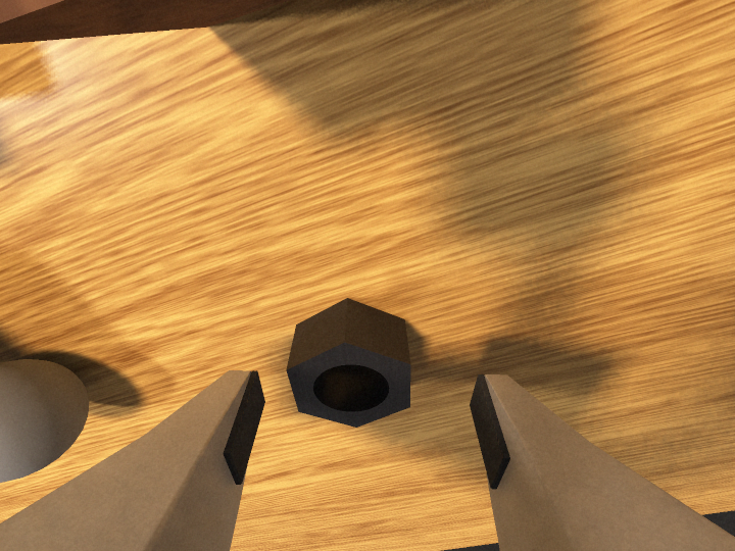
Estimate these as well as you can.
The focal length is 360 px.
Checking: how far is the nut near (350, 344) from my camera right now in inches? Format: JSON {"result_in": 4.1}
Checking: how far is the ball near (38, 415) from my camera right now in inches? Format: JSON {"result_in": 4.5}
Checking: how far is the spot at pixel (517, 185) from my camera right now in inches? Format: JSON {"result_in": 3.8}
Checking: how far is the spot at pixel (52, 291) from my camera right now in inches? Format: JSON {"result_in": 4.6}
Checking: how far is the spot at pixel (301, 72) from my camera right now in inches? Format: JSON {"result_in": 3.2}
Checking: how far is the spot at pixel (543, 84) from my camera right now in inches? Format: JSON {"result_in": 3.3}
